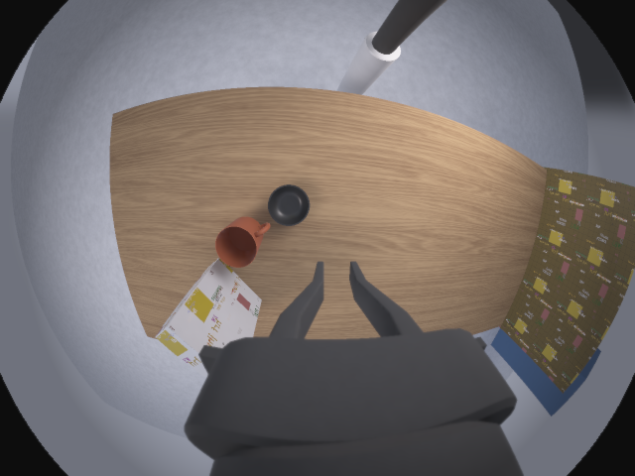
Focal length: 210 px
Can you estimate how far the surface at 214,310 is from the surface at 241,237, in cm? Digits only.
18
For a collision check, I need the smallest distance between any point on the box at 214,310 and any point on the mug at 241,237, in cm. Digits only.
5
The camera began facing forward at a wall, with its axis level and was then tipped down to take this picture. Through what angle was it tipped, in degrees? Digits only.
71
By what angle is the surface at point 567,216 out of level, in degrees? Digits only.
90
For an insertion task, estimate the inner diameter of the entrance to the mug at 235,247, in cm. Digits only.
8
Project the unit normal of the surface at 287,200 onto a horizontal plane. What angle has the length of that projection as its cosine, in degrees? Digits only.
89
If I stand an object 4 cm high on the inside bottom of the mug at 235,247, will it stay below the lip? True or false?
True.
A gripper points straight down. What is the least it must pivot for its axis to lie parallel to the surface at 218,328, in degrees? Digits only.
0
